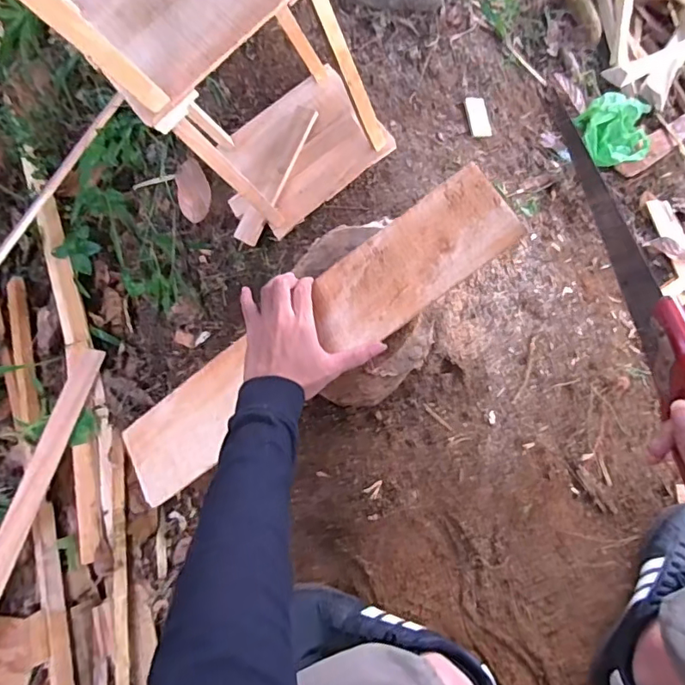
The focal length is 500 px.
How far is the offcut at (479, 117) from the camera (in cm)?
90.0
